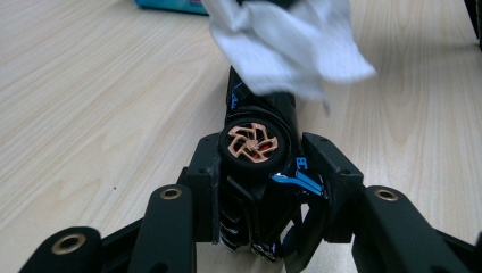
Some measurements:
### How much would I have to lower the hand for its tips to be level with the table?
roughly 4 centimetres

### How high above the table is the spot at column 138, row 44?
roughly 0 centimetres

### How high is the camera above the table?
roughly 13 centimetres

